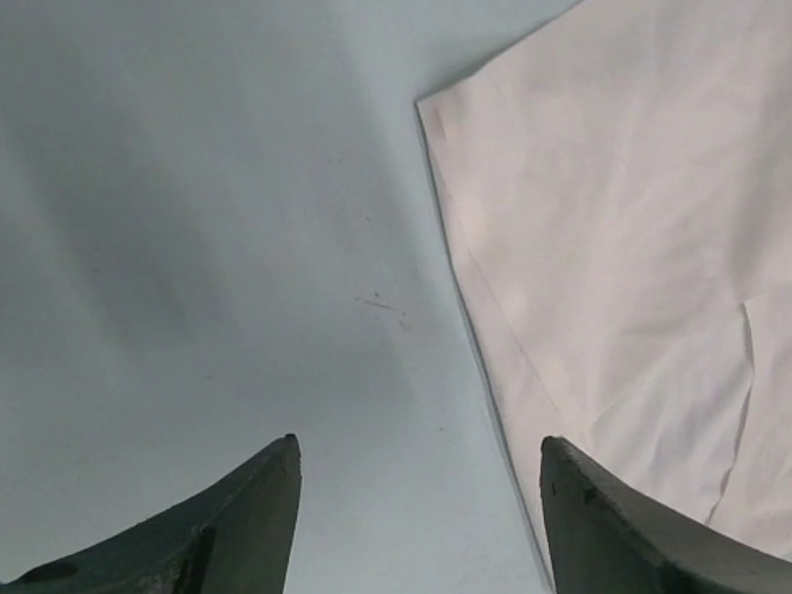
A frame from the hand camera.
**Question:** how far forward must the claw go to be level with the cloth located at [689, 180]
**Answer:** 9.4cm.

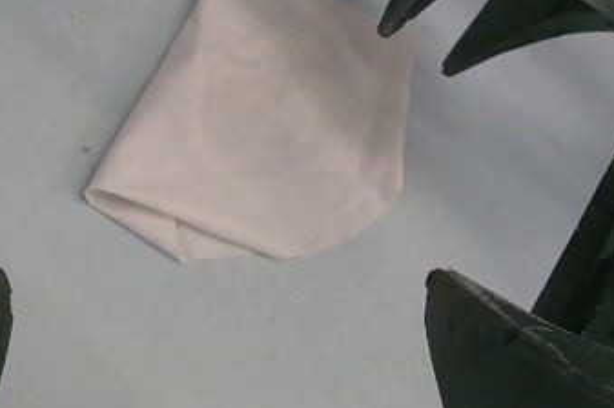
**Question:** how far forward must the claw go to be level with the cloth located at [259, 144]
**Answer:** 20.4cm.

